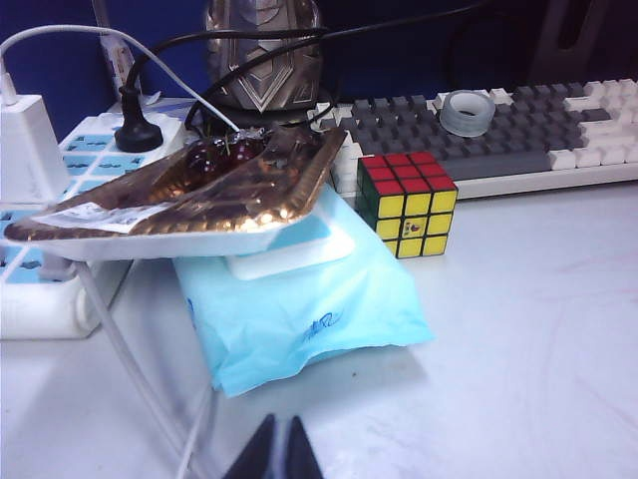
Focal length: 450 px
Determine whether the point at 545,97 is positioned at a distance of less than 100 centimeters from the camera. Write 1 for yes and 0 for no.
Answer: 1
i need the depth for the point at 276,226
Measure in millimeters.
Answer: 184 millimeters
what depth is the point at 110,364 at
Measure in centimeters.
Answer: 26.1 centimeters
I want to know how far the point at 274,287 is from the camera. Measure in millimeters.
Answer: 246 millimeters
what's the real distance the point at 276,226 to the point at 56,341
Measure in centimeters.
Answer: 18.1 centimeters
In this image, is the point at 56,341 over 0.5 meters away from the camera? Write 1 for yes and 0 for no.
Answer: 0
